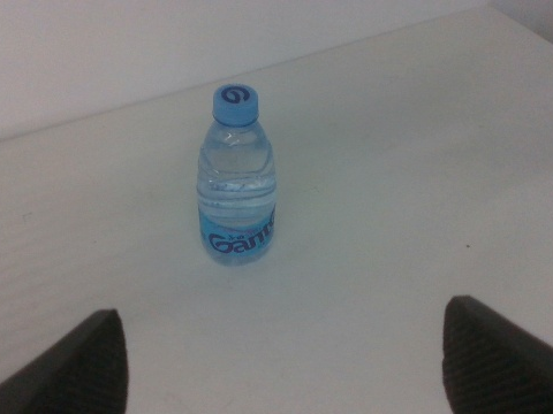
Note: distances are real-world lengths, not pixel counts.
Distance of the spot at [120, 54] relative to the spot at [480, 93]? 45.7 cm.
Estimate, in the real 3D scene, the distance from the spot at [175, 284] to the spot at [325, 154]. 24.0 cm.
Along the viewing direction, how far away is the spot at [175, 284]? 46.0 cm.
Please tell me the depth of the spot at [120, 54] as seen from the camera. 57.2 cm.
i need the depth for the spot at [83, 246] 48.6 cm.
Give an estimate of the distance between the spot at [20, 377] and the spot at [83, 246]. 42.3 cm.
What's the z-distance of the spot at [480, 93] from the camera? 69.4 cm.
